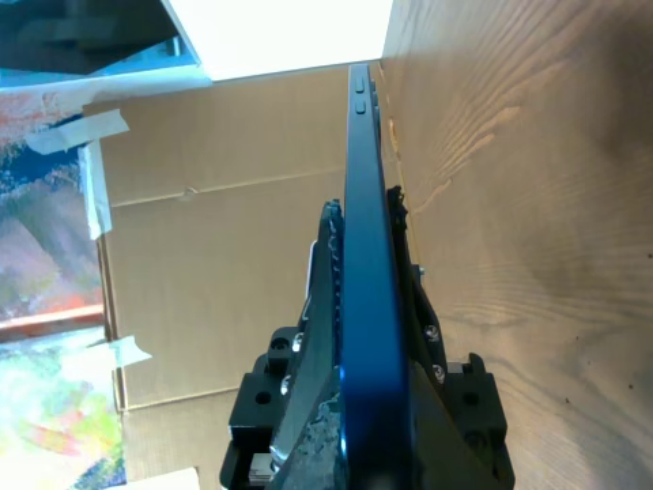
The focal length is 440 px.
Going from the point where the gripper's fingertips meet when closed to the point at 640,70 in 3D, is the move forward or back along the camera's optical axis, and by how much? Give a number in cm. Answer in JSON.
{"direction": "forward", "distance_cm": 12.5}

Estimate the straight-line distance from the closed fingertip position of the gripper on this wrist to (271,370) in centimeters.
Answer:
9.7

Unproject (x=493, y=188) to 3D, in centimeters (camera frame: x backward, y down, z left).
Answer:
(-44.4, -5.9, -17.3)

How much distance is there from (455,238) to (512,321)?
0.18m

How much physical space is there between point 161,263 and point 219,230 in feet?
0.42

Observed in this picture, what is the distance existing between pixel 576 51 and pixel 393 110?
609mm

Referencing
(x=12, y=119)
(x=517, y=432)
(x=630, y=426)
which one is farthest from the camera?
(x=12, y=119)

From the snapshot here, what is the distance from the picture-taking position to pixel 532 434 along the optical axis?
452mm

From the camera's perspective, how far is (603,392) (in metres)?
0.31

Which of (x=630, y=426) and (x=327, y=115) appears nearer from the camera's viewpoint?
(x=630, y=426)

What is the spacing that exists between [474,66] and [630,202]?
0.820 ft

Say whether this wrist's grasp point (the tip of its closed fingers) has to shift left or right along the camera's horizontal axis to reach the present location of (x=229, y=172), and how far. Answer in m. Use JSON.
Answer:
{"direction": "left", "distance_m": 0.195}

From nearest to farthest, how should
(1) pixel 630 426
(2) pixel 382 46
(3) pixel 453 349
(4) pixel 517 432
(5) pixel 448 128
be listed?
(1) pixel 630 426 → (4) pixel 517 432 → (5) pixel 448 128 → (3) pixel 453 349 → (2) pixel 382 46

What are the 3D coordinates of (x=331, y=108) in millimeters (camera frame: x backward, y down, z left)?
(-879, -272, -11)

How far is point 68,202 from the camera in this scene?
0.90 metres

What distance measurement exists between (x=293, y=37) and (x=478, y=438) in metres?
0.80

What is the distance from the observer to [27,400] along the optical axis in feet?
2.86

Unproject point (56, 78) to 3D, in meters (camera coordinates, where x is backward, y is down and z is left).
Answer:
(-0.929, -0.336, 0.542)

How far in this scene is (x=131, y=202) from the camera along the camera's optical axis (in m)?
0.89

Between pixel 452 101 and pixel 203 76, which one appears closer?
pixel 452 101

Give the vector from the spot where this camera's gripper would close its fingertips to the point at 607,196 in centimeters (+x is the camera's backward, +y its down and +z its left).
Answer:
(-17.1, -6.5, -17.1)

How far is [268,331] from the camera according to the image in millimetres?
847

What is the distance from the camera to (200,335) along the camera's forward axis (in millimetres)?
855

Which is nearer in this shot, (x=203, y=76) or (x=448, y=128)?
(x=448, y=128)

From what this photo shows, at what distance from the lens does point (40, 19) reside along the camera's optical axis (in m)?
0.90

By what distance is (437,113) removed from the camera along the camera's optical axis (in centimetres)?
58.4

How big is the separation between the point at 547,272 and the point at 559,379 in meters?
0.10
